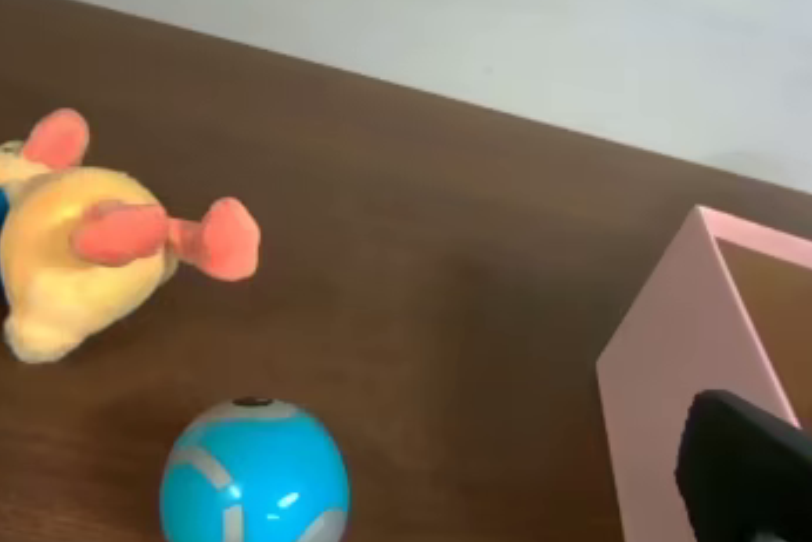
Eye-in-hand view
camera view, up or down, to get the fingers pointed at the blue ball -> Down.
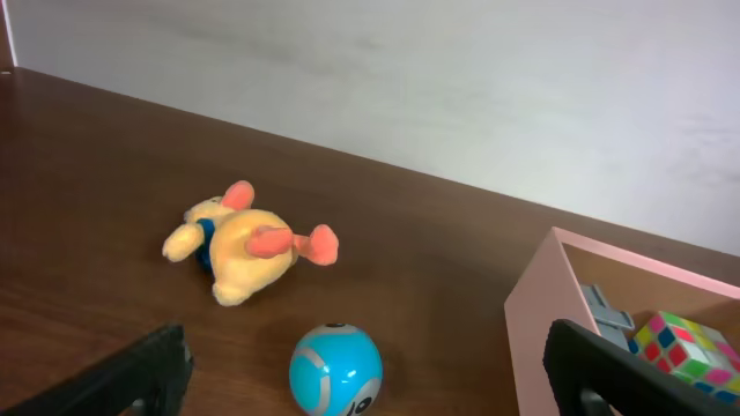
camera view, up or down, to get the fingers pointed at the blue ball -> Down.
